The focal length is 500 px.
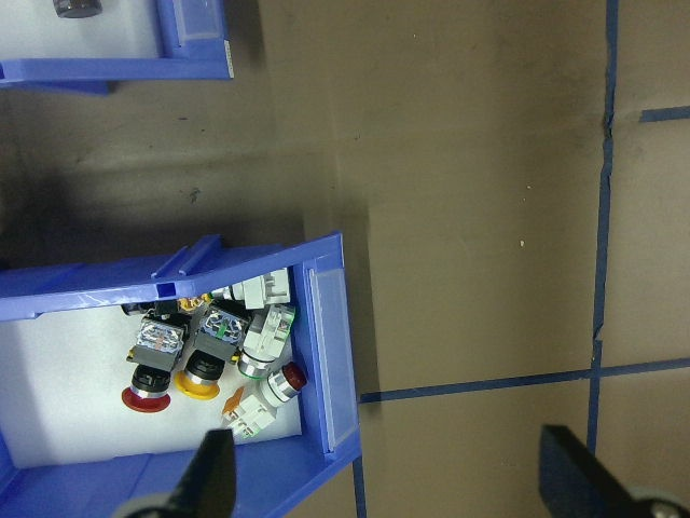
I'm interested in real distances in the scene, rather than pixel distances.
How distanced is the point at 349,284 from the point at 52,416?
0.288 metres

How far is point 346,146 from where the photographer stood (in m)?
0.417

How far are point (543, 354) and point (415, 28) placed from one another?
31.6cm

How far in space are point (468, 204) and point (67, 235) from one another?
0.345m

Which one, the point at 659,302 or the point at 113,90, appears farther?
the point at 659,302

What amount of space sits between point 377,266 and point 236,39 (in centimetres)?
21.9

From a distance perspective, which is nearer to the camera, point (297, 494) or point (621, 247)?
point (297, 494)

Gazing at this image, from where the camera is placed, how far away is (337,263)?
371 mm

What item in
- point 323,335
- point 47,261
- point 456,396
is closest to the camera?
point 323,335

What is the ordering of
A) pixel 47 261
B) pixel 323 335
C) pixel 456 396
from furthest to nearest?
pixel 456 396, pixel 47 261, pixel 323 335

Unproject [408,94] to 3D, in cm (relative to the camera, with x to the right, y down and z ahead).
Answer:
(4.8, -13.4, 41.0)

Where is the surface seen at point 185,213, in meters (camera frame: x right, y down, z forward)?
(-0.139, -0.038, 0.423)

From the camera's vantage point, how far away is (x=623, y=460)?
1.689 feet

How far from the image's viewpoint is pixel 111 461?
0.449m

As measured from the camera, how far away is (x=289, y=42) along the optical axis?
1.292ft

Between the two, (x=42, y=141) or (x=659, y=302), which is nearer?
(x=42, y=141)

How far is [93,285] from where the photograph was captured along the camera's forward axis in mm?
313

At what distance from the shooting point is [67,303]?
0.297 m

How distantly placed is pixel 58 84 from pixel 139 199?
0.405ft

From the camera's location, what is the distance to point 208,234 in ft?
1.407

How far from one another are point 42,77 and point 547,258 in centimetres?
40.5

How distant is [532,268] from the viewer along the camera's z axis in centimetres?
45.5

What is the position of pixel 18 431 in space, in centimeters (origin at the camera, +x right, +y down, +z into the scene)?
(-29.4, 15.4, 44.0)
